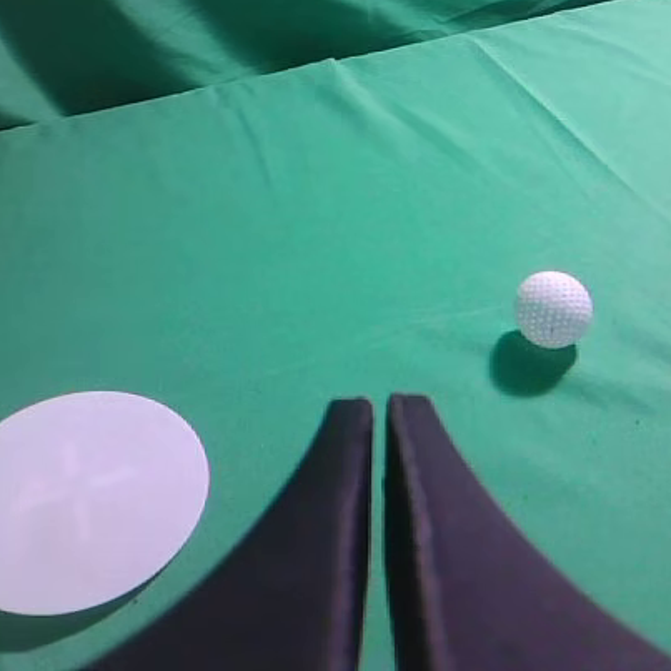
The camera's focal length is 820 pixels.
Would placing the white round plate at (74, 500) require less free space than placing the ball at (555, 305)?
No.
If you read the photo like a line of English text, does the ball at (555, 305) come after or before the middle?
After.
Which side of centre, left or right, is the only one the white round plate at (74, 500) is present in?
Left.
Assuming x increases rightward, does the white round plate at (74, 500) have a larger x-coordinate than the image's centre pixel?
No.
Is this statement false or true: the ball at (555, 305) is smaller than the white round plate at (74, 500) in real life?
True.
